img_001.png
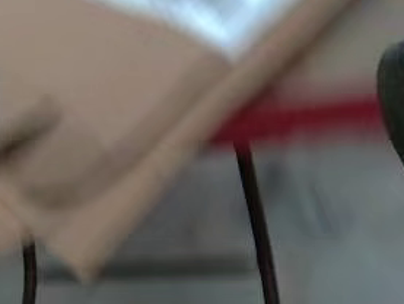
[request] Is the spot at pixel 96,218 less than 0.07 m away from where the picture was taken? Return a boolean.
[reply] False
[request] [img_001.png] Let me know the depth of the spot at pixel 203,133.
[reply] Roughly 0.183 m.
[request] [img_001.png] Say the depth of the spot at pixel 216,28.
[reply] Roughly 0.212 m.
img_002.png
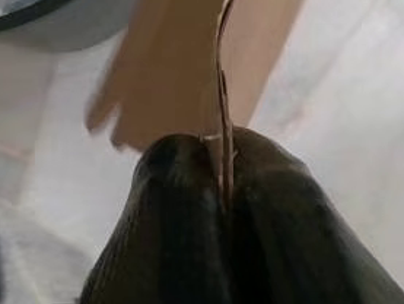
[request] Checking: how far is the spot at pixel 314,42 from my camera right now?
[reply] Roughly 0.639 m.
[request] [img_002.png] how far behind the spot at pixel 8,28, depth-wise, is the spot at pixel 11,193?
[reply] Roughly 0.292 m.
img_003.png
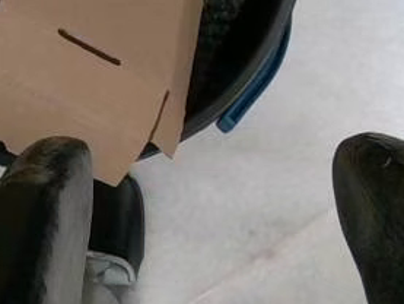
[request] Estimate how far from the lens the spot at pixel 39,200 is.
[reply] Roughly 0.070 m.
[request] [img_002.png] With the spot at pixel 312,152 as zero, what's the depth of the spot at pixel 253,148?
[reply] Roughly -0.562 m.
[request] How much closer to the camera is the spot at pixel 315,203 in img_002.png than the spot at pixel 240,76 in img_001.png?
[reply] 0.123 m.
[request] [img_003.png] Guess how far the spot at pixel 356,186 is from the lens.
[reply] Roughly 0.095 m.
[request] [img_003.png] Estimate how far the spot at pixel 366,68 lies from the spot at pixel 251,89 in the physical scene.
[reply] Roughly 0.298 m.
